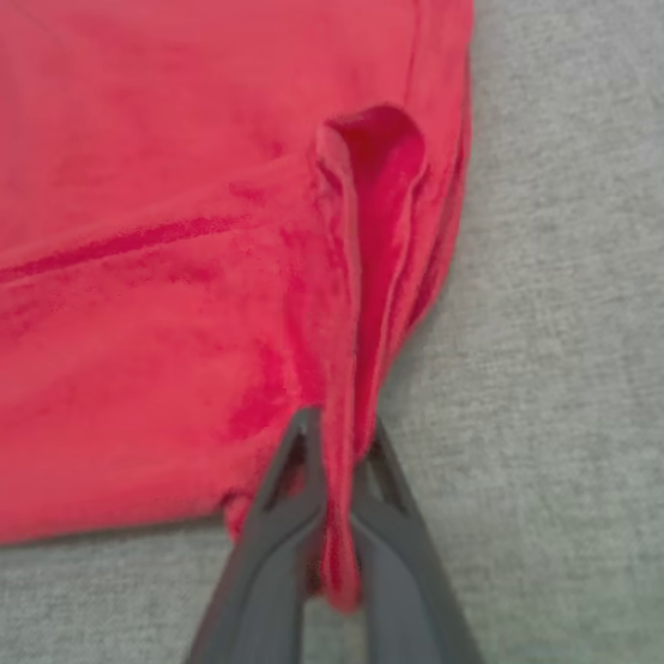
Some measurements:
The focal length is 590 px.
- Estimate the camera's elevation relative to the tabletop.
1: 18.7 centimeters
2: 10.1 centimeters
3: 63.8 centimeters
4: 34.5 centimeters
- 2
